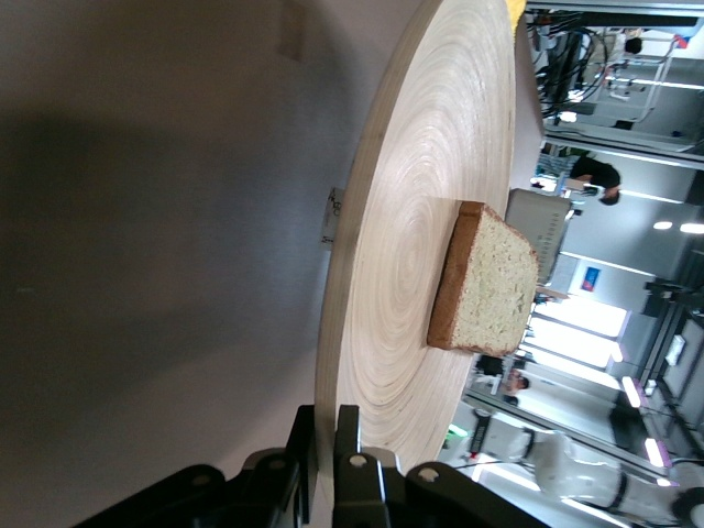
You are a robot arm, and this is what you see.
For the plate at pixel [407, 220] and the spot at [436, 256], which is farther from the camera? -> spot at [436, 256]
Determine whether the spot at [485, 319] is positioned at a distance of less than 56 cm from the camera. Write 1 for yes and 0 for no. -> 1
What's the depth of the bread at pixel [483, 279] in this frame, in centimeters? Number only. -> 30.4
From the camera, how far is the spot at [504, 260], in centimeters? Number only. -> 32.5
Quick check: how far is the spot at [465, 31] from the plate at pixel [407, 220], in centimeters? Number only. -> 10.2
